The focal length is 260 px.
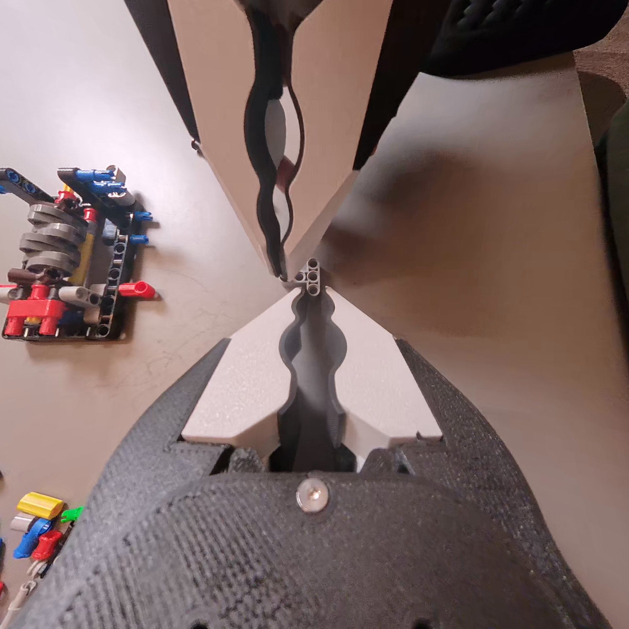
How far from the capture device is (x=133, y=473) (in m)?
0.057

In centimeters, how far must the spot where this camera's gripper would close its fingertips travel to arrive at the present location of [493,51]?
21.8

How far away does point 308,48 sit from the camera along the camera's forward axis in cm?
7.4

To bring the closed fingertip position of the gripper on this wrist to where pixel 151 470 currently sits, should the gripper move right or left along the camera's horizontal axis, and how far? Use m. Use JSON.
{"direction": "left", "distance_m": 0.036}

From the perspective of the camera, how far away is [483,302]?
0.510ft

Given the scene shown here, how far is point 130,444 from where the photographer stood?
0.204 feet

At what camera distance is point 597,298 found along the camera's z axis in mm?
156

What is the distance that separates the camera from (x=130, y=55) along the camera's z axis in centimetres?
19.8

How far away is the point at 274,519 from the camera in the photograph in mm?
47

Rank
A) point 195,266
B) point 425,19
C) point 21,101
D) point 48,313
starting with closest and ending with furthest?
point 425,19 → point 48,313 → point 195,266 → point 21,101

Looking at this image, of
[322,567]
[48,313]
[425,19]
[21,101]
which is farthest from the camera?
[21,101]

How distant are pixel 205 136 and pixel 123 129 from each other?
5.63 inches

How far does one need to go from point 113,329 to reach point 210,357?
0.301 feet

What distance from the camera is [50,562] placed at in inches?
4.83

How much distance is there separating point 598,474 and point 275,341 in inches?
7.00

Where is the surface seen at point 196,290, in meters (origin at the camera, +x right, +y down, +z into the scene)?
(-0.070, -0.014, 0.156)

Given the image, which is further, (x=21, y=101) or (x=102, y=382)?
(x=21, y=101)

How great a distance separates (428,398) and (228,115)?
110mm

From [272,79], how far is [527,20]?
0.226 metres

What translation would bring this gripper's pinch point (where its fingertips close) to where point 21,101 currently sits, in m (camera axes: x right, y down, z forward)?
(-0.208, -0.137, 0.035)

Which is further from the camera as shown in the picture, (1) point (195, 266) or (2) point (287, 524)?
(1) point (195, 266)

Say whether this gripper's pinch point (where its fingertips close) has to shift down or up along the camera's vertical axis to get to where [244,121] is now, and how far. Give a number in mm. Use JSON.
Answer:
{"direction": "up", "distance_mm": 51}

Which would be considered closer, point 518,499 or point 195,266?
point 518,499

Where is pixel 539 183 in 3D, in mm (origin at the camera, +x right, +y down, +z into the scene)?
(149, -87, 174)

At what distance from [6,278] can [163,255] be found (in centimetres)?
9.2

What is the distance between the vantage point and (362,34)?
0.070m

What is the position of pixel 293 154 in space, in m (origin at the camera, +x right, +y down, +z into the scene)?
(-0.014, -0.109, 0.179)
